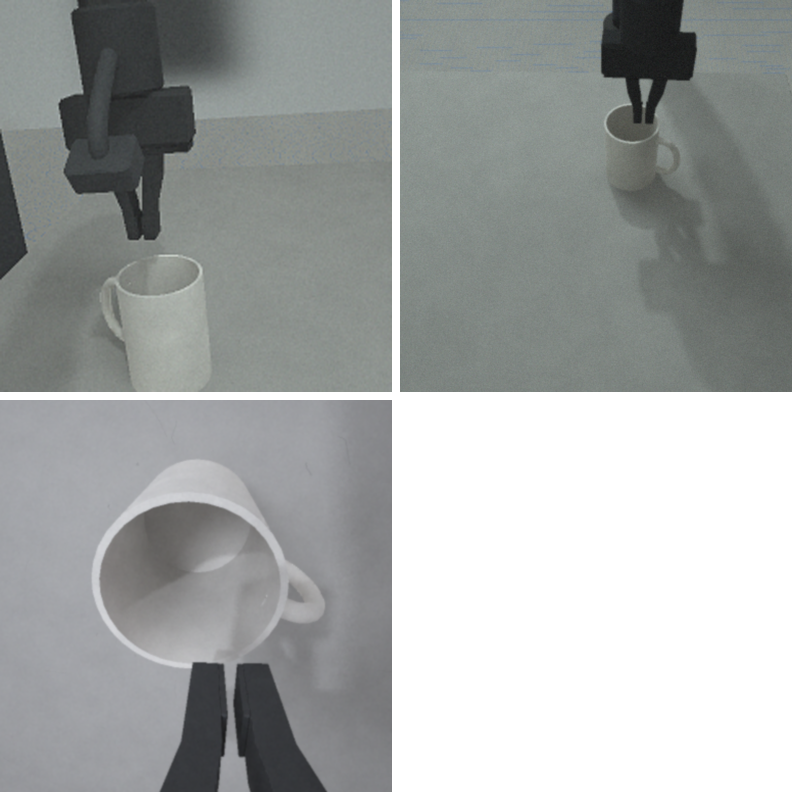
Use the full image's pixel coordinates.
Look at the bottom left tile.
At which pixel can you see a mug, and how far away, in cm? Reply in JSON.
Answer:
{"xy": [196, 570], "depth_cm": 23.2}

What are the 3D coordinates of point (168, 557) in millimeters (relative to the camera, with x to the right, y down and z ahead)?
(-20, -28, 228)

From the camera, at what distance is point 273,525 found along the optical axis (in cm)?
21.9

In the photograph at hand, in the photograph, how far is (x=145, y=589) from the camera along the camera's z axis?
0.179m

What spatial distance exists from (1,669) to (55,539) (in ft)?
0.498

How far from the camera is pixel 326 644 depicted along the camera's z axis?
265mm

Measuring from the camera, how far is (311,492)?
20.8 centimetres

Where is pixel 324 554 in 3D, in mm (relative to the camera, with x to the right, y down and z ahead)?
(92, -30, 227)

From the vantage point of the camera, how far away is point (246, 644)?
0.139 m

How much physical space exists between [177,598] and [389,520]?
153mm

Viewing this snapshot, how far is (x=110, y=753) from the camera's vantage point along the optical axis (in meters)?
0.348

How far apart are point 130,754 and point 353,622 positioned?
10.77 inches

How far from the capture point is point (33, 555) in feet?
0.771

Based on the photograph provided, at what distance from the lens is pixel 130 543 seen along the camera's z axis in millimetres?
177
